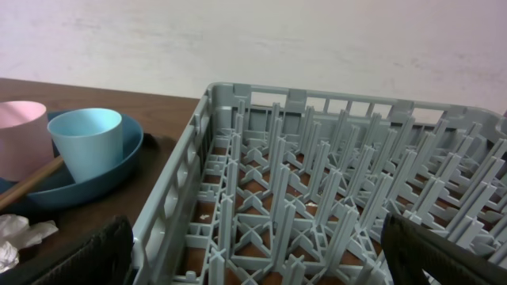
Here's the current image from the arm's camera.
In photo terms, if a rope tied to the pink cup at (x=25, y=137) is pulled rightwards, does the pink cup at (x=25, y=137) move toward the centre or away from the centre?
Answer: toward the centre
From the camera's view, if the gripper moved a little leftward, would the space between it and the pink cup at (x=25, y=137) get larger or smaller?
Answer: smaller
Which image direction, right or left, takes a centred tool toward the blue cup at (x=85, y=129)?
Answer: left
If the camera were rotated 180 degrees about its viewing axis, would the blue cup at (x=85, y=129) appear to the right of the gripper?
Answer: yes
